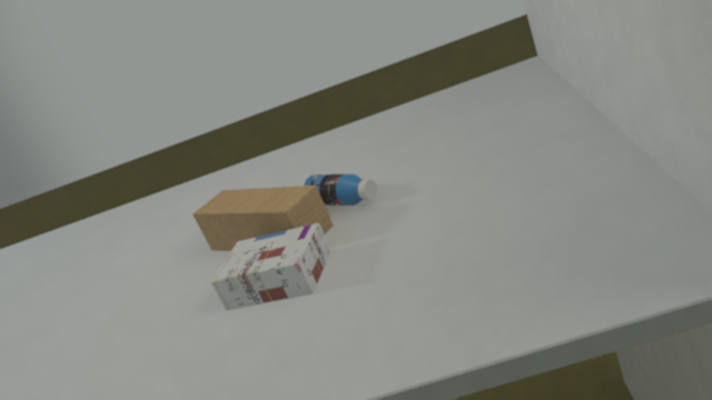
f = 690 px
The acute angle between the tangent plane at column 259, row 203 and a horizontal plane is 0°.
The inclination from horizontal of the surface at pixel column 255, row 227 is 90°.
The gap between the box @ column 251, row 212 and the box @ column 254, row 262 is 0.9 cm.
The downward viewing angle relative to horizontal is 23°.
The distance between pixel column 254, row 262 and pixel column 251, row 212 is 11.8 cm.
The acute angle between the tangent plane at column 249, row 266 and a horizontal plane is 0°.
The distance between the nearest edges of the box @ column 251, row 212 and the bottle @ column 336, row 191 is 4.0 cm.
